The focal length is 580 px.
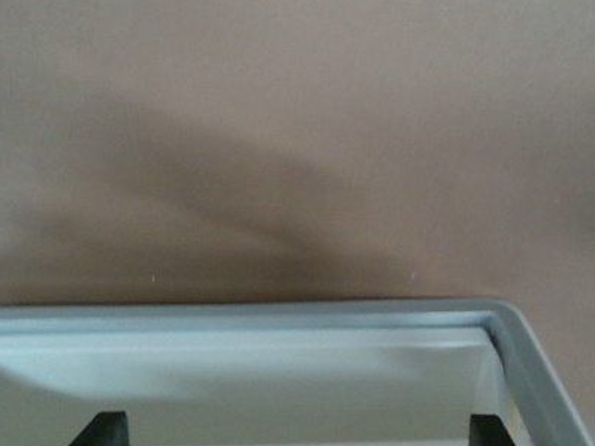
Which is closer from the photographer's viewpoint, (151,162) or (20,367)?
(151,162)

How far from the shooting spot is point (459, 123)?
241 millimetres

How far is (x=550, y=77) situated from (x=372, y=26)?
0.249ft

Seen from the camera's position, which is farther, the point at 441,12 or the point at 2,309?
the point at 2,309

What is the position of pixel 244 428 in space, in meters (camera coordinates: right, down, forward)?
(-0.027, 0.105, 0.298)

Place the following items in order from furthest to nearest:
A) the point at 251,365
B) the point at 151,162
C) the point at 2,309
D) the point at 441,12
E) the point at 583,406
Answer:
the point at 583,406 > the point at 2,309 > the point at 251,365 > the point at 151,162 > the point at 441,12

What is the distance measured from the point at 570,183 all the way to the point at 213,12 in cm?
16.9

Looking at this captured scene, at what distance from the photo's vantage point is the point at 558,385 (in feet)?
0.757

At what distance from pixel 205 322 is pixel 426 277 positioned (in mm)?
108

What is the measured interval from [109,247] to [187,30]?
4.31 inches

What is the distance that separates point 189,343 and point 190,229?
5.3 cm

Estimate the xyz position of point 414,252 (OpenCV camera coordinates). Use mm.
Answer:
(56, 14, 273)

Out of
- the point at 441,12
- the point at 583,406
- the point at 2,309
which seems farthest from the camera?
the point at 583,406

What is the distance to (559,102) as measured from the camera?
9.23 inches

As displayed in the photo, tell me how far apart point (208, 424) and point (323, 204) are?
129 mm

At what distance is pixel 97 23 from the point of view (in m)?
0.228

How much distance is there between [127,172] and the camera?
10.20 inches

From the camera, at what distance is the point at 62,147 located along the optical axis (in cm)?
25.4

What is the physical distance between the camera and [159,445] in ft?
0.993

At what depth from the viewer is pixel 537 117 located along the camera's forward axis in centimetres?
23.8

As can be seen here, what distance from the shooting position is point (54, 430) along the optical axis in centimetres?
29.9

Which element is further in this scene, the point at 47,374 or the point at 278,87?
the point at 47,374

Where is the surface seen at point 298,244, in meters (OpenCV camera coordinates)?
(0.001, 0.010, 0.273)
